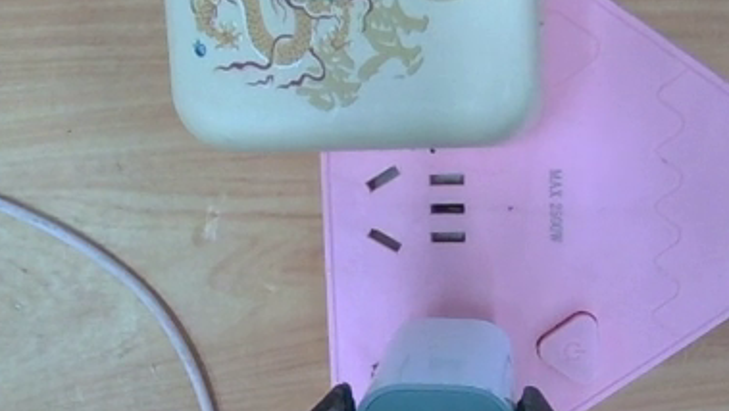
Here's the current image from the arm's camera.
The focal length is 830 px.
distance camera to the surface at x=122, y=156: 22 cm
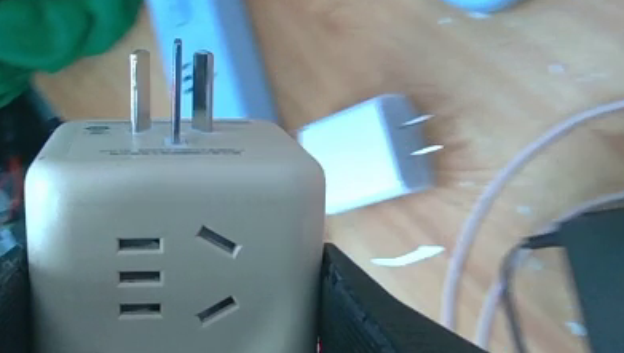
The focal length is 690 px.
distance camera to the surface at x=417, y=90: 30 cm
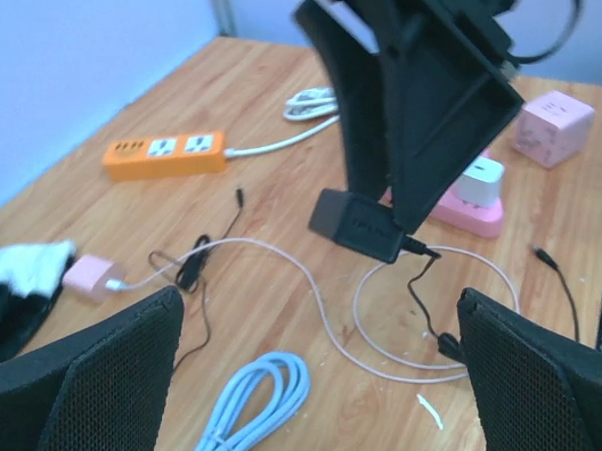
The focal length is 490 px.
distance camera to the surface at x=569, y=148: 56 cm
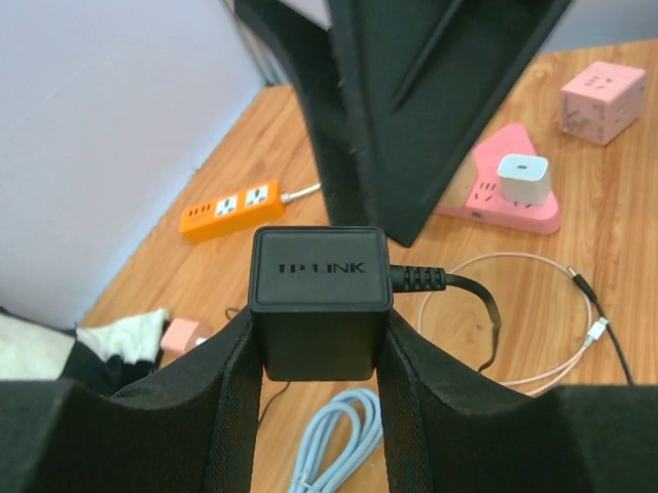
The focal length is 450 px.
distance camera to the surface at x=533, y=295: 41 cm
